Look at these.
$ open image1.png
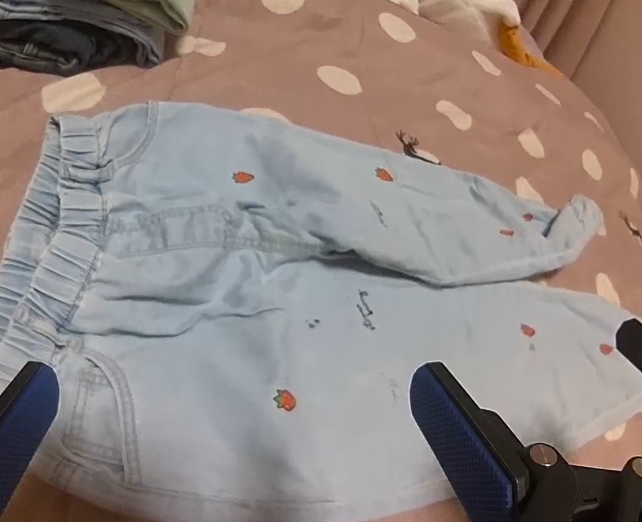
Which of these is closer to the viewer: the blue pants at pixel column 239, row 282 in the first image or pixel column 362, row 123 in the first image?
The blue pants at pixel column 239, row 282 in the first image.
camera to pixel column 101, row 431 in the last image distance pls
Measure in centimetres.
17 cm.
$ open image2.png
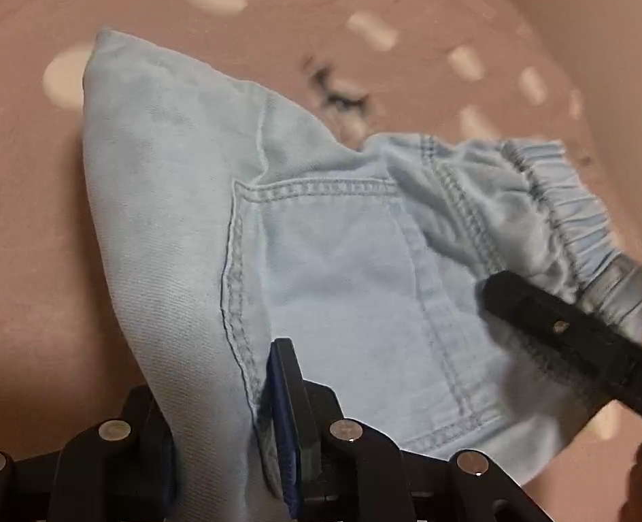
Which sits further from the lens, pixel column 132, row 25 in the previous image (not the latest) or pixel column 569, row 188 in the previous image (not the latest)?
Pixel column 569, row 188 in the previous image (not the latest).
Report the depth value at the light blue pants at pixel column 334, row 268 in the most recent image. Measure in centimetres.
16 cm.
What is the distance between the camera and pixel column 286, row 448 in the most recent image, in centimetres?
8 cm.
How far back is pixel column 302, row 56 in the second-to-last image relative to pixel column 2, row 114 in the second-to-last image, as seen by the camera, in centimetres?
26 cm.
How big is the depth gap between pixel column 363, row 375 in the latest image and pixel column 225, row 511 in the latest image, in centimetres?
7 cm.
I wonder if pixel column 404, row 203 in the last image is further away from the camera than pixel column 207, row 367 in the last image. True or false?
True.
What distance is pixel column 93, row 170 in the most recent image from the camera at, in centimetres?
12 cm.
